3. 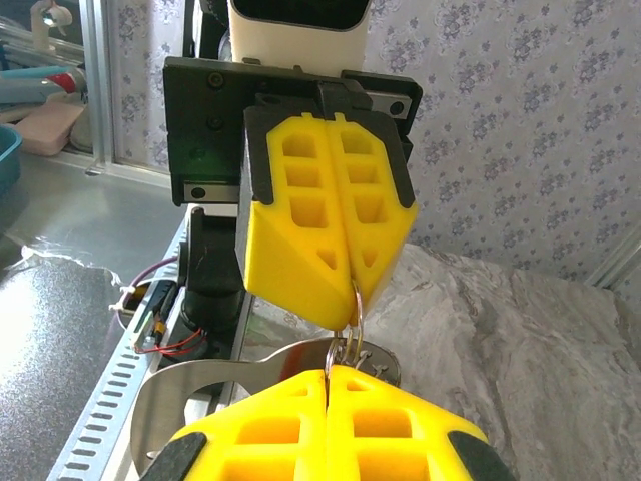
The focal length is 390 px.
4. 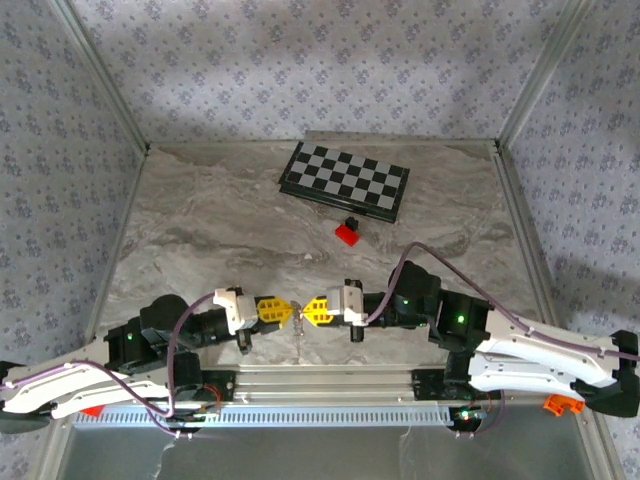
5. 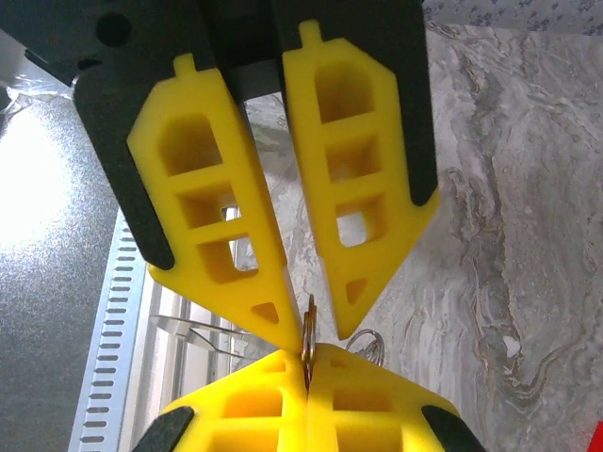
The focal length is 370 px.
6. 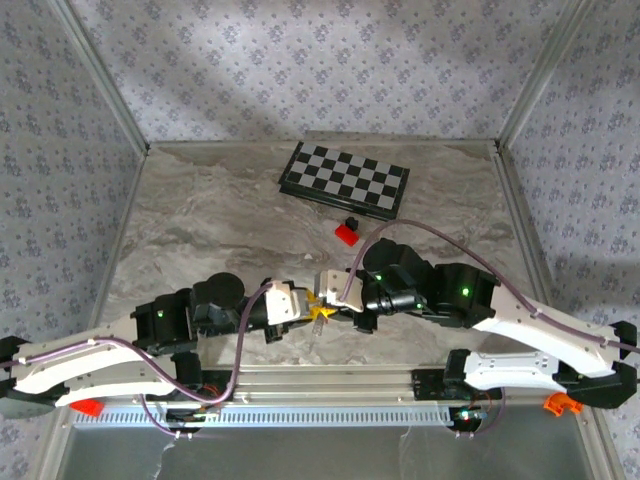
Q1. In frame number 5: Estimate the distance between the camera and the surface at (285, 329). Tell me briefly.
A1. Roughly 0.078 m from the viewpoint.

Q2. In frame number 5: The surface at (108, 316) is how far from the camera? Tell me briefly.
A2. It's about 0.356 m away.

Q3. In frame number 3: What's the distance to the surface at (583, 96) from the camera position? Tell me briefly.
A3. That's 0.619 m.

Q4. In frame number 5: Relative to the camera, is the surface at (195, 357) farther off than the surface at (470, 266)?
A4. no

